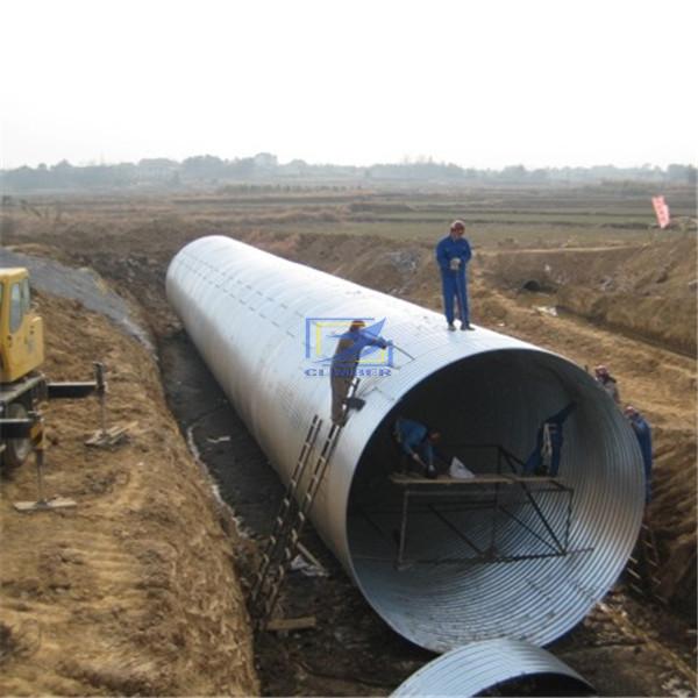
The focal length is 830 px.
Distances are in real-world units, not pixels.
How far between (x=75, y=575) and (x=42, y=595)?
17.8 inches

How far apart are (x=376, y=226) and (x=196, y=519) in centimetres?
4643

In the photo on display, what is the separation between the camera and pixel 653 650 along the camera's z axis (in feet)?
31.0

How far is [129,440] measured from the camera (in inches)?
449

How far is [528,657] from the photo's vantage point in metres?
7.57

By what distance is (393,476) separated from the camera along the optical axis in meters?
9.29

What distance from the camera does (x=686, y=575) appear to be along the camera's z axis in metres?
10.4

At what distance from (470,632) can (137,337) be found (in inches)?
575

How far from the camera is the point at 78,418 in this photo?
12.3 m

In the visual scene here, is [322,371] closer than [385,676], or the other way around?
[385,676]

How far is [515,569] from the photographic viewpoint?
1011 cm

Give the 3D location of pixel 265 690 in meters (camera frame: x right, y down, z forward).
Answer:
(-0.83, 3.42, 8.31)

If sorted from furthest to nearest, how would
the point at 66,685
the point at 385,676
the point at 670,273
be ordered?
the point at 670,273, the point at 385,676, the point at 66,685

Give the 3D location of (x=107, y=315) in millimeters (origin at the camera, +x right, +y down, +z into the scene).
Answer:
(-6310, -867, 21688)

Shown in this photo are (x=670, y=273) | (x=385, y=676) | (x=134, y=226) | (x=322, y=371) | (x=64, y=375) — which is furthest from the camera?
(x=134, y=226)

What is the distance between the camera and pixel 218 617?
8062mm

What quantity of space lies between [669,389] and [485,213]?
166ft

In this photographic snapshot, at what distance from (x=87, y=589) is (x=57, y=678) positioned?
1390mm

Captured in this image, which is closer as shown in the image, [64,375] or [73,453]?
[73,453]

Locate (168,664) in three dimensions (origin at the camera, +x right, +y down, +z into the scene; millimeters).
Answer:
(-1412, 2466, 6477)

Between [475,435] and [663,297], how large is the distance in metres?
11.7

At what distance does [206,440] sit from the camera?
1644 centimetres

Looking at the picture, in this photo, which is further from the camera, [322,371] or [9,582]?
[322,371]
